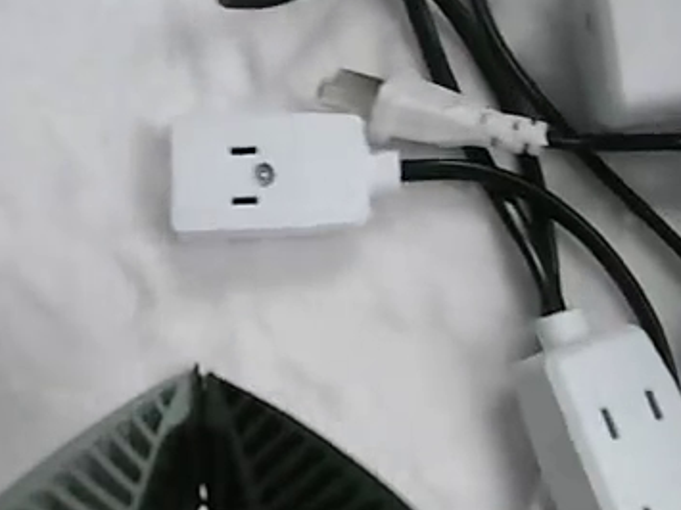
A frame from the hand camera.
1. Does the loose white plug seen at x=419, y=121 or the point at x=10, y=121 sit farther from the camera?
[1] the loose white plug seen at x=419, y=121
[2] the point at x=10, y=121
2
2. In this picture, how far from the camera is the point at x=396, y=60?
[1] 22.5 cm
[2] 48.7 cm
1
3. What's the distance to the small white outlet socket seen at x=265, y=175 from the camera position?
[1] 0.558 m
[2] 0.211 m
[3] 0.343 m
2
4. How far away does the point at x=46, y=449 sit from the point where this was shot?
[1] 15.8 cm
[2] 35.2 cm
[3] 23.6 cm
3
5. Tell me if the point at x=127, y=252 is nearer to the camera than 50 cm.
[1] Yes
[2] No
1
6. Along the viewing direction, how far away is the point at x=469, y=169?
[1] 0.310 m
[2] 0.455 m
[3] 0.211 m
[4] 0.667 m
3
